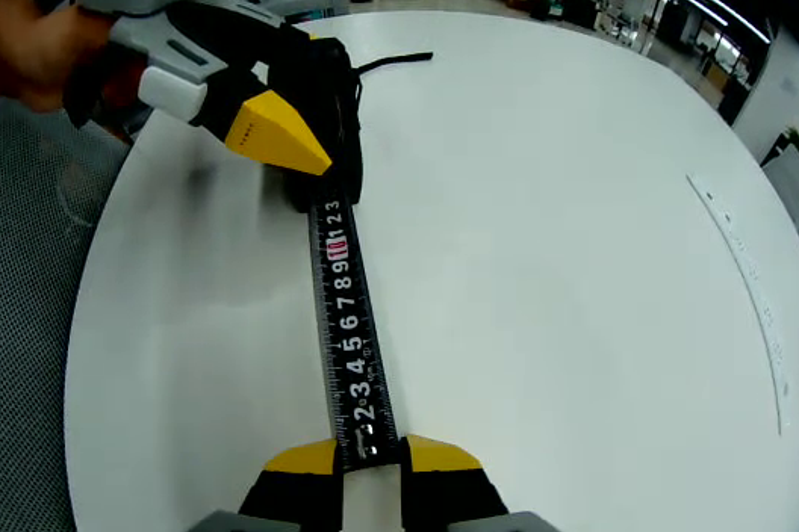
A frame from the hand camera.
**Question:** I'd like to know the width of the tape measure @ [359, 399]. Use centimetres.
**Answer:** approximately 2.3 centimetres

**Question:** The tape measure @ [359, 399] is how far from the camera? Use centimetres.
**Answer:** approximately 11.9 centimetres

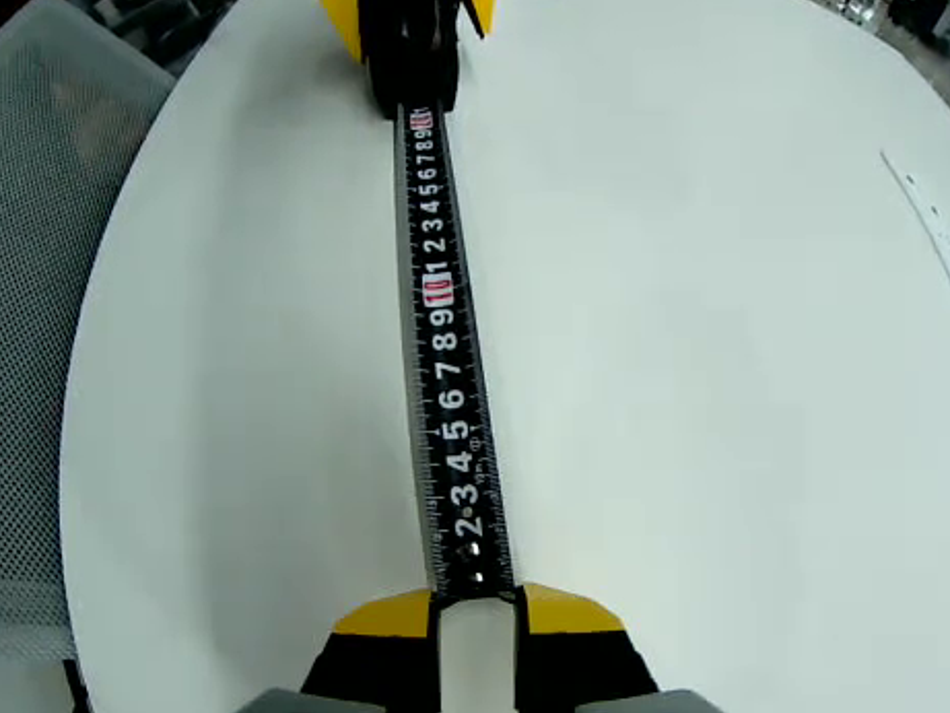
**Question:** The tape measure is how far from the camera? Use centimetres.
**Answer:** approximately 12.9 centimetres

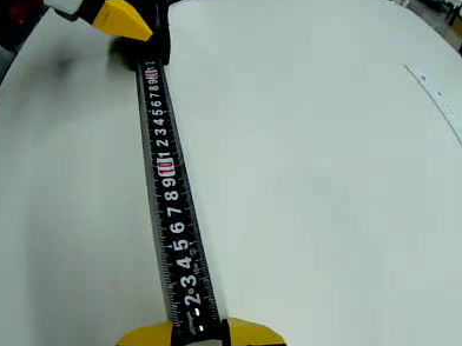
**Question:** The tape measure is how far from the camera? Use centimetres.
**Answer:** approximately 11.9 centimetres

